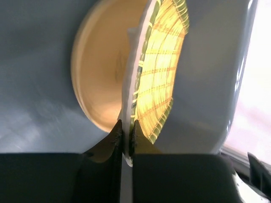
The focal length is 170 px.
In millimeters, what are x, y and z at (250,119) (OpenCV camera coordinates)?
(487, 69, 694)

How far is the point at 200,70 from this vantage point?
309 millimetres

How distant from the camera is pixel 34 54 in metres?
0.181

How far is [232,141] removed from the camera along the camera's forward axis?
840mm

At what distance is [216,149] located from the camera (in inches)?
12.42

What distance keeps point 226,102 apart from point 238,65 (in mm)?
73

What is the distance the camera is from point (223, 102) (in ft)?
1.011

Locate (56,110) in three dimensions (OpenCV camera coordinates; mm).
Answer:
(-103, 9, 215)

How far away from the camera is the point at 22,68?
17.7 centimetres

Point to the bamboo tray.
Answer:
(160,72)

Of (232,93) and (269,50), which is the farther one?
(269,50)

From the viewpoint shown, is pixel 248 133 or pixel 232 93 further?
pixel 248 133

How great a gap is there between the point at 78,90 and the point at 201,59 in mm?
218

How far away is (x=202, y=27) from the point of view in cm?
26.4

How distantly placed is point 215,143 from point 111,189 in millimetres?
301

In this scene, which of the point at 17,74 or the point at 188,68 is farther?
the point at 188,68

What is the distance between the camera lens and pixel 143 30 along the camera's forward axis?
0.367 ft

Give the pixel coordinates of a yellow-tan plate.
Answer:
[97, 72]

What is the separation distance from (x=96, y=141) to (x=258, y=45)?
576 millimetres
